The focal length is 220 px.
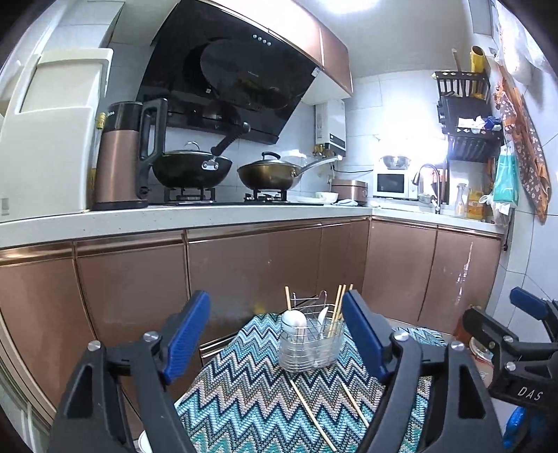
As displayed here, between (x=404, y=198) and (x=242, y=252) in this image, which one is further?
(x=404, y=198)

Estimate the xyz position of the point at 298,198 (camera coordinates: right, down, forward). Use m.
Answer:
(0.146, -0.207, 1.566)

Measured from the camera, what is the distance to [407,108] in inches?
57.54

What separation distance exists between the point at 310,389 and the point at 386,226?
3.690 feet

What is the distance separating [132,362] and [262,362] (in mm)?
447

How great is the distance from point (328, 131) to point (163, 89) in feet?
4.235

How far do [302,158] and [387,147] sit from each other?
2.633 ft

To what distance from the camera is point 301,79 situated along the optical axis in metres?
0.995

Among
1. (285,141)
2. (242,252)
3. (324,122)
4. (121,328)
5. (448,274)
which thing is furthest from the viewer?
(324,122)

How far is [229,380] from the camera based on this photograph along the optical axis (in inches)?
13.86

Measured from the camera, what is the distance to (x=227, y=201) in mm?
1192

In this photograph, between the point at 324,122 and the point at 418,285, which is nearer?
the point at 418,285

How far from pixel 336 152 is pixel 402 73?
111.7 centimetres

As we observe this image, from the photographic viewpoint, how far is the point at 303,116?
5.192ft

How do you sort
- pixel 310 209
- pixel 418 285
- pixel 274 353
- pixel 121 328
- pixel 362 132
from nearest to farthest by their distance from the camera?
pixel 121 328
pixel 274 353
pixel 310 209
pixel 418 285
pixel 362 132

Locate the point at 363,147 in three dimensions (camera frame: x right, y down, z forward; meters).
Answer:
(0.786, -0.741, 1.804)

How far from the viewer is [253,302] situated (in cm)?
63.3

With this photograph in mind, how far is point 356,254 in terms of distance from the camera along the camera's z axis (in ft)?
3.901

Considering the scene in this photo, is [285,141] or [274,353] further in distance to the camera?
[285,141]

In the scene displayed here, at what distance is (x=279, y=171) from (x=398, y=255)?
88.2 centimetres

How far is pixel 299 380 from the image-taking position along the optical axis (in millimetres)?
365

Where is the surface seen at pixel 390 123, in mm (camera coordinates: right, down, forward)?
(1006, -938, 1599)

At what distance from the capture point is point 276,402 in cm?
30.2
